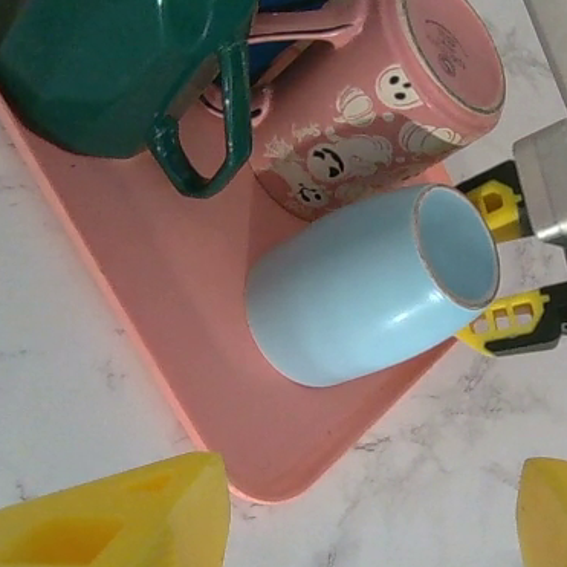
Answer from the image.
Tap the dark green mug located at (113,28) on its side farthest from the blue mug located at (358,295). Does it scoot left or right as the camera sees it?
right
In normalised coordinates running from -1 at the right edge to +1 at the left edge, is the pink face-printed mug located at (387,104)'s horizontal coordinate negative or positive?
negative
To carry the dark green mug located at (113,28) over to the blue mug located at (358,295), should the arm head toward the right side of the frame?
yes
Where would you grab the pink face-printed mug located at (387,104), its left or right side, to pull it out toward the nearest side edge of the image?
right
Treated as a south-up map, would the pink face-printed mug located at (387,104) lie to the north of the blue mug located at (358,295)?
no
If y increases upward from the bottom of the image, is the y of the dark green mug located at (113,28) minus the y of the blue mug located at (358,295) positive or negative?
positive
